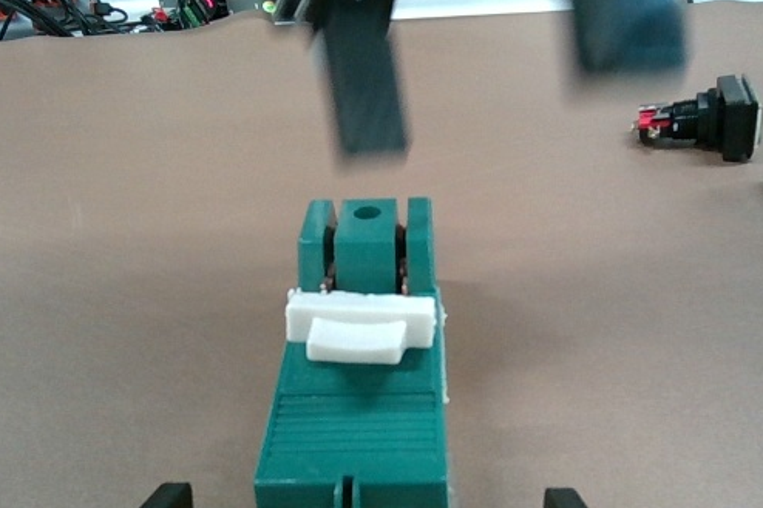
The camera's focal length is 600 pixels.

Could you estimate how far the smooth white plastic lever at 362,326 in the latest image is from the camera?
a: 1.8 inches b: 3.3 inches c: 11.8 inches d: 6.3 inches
d
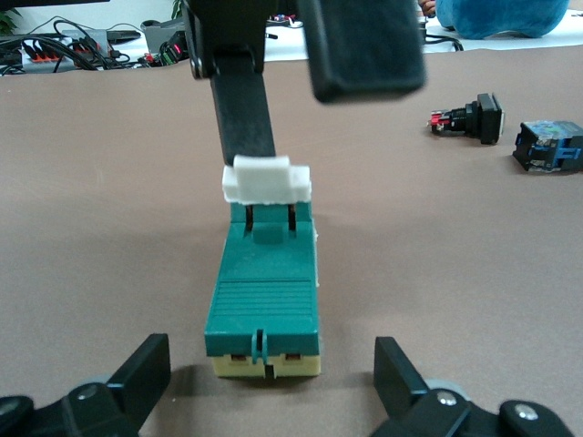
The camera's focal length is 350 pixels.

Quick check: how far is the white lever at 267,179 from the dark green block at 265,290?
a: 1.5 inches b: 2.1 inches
b
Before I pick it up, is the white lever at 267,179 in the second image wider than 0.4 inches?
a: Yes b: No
a
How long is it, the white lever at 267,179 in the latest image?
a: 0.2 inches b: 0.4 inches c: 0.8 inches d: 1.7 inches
d
